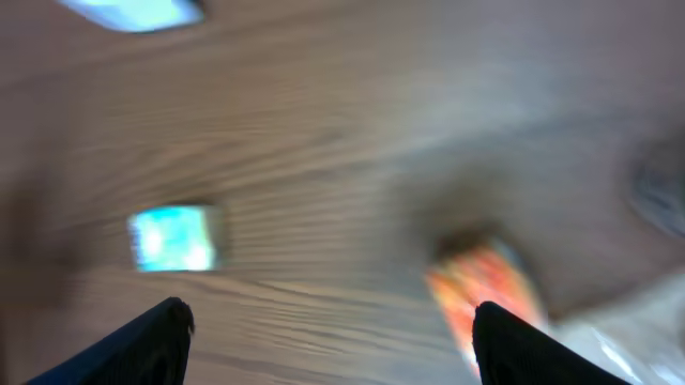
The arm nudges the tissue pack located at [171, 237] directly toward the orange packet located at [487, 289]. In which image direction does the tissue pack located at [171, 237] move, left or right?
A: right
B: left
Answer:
A
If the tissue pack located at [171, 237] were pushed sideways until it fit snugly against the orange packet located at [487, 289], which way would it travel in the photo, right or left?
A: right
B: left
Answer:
A
